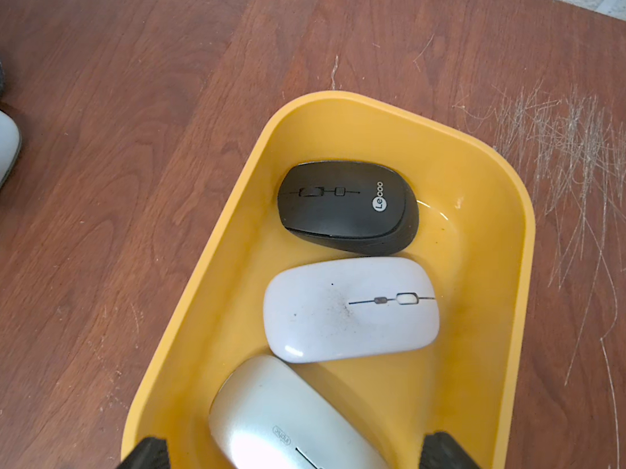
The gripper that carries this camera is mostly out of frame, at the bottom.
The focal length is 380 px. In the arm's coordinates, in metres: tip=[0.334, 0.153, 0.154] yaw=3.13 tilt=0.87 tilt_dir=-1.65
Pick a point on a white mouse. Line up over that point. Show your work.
White mouse: pixel (280, 432)
Going straight down, the gripper lands at: (280, 436)
Gap right in the picture ~ 0.000 m
Gap up in the picture ~ 0.002 m
Picture right, in the arm's axes = (cos(yaw), sin(yaw)) = (cos(3.13), sin(3.13)) = (-1.000, 0.012)
Picture up, in the arm's axes = (-sin(yaw), cos(yaw)) = (-0.012, -1.000)
Move = gap right * picture right + gap up * picture up = 0.000 * (-1.000, 0.012) + 0.002 * (-0.012, -1.000) = (0.000, -0.002) m
Target = tip + move = (0.334, 0.153) + (0.000, -0.002) = (0.334, 0.151) m
Length of the move = sqrt(0.000**2 + (-0.002)**2) = 0.002 m
Lined up before the move (within 0.02 m)? 0.002 < 0.02, so yes
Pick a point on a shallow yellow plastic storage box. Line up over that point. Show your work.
Shallow yellow plastic storage box: pixel (447, 385)
Going straight down, the gripper lands at: (280, 436)
Gap right in the picture ~ 0.103 m
Gap up in the picture ~ 0.026 m
Picture right, in the arm's axes = (cos(yaw), sin(yaw)) = (cos(3.13), sin(3.13)) = (-1.000, 0.012)
Picture up, in the arm's axes = (-sin(yaw), cos(yaw)) = (-0.012, -1.000)
Move = gap right * picture right + gap up * picture up = 0.103 * (-1.000, 0.012) + 0.026 * (-0.012, -1.000) = (-0.103, -0.025) m
Target = tip + move = (0.334, 0.153) + (-0.103, -0.025) = (0.231, 0.128) m
Length of the move = sqrt((-0.103)**2 + (-0.025)**2) = 0.106 m
Lined up before the move (within 0.02 m)? 0.106 >= 0.02, so no
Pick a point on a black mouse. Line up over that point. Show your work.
Black mouse: pixel (348, 207)
Going straight down, the gripper lands at: (280, 436)
Gap right in the picture ~ 0.041 m
Gap up in the picture ~ 0.126 m
Picture right, in the arm's axes = (cos(yaw), sin(yaw)) = (cos(3.13), sin(3.13)) = (-1.000, 0.012)
Picture up, in the arm's axes = (-sin(yaw), cos(yaw)) = (-0.012, -1.000)
Move = gap right * picture right + gap up * picture up = 0.041 * (-1.000, 0.012) + 0.126 * (-0.012, -1.000) = (-0.043, -0.126) m
Target = tip + move = (0.334, 0.153) + (-0.043, -0.126) = (0.291, 0.027) m
Length of the move = sqrt((-0.043)**2 + (-0.126)**2) = 0.133 m
Lined up before the move (within 0.02 m)? 0.133 >= 0.02, so no
